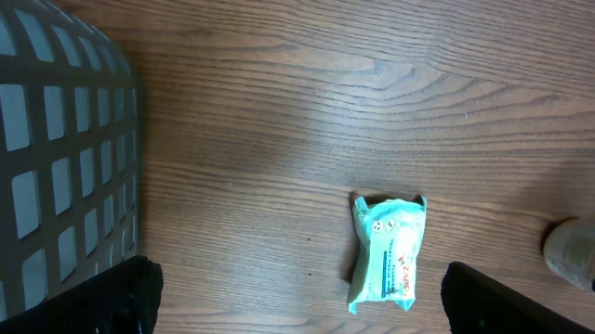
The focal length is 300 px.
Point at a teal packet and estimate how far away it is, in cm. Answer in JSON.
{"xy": [389, 221], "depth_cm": 28.6}
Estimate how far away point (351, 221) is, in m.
0.312
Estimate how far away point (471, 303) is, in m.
0.080
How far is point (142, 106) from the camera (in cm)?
27.2
